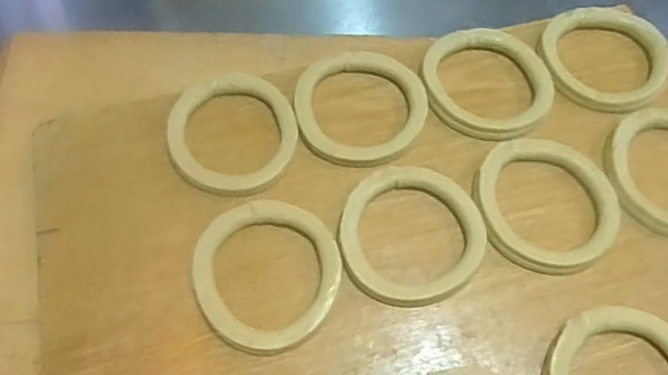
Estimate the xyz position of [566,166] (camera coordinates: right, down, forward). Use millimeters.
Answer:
(245, -22, 611)

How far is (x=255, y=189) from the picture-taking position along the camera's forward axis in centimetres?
60.1

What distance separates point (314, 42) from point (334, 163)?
0.532 ft

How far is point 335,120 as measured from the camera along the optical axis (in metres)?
0.630

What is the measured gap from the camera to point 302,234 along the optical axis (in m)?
0.564

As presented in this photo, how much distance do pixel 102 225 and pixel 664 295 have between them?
0.553 metres

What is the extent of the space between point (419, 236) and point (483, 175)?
95mm

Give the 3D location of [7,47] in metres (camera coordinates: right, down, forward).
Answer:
(-0.380, -0.164, 0.679)

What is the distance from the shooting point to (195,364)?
0.512 m

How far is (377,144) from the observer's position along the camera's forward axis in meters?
0.621

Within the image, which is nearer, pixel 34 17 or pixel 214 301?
pixel 214 301

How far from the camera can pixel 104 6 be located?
1.107 m

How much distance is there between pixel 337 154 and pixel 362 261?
12.6 centimetres

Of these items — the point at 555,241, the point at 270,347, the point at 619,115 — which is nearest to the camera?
the point at 270,347

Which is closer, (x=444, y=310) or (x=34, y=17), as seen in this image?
(x=444, y=310)

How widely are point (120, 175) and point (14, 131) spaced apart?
13.3 centimetres

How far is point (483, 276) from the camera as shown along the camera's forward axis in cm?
55.6

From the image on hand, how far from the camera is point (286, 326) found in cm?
52.9

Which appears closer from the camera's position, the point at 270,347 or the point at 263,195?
the point at 270,347

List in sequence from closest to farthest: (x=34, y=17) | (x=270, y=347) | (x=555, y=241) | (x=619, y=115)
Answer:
(x=270, y=347)
(x=555, y=241)
(x=619, y=115)
(x=34, y=17)

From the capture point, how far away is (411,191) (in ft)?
1.949

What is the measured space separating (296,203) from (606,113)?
1.188 feet

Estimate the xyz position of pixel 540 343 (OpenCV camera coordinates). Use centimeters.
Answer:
(19.0, 14.4, 53.4)
